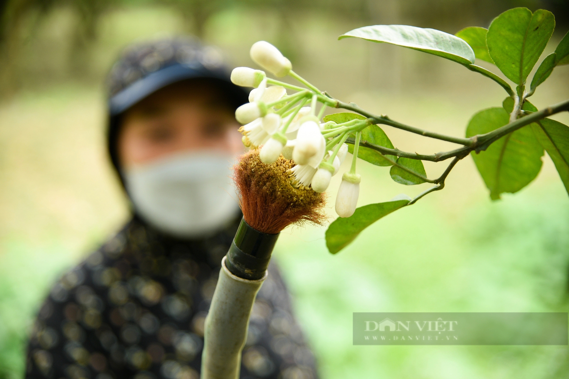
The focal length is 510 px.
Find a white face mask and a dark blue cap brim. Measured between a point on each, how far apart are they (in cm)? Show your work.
White face mask: pixel (185, 193), depth: about 69.7 cm
Dark blue cap brim: pixel (163, 81), depth: about 67.3 cm
Difference across the image: about 14.9 cm
Depth difference = 69.7 - 67.3 = 2.4 cm
Distance = sqrt(difference across the image^2 + depth difference^2) = sqrt(14.9^2 + 2.4^2) = 15.1 cm
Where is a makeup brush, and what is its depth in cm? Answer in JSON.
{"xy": [274, 195], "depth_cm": 21.9}
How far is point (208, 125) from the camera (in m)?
0.722
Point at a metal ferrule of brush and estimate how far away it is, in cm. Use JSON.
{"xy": [249, 252], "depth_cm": 22.3}
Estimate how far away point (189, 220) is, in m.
0.705
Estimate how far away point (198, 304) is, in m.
0.713
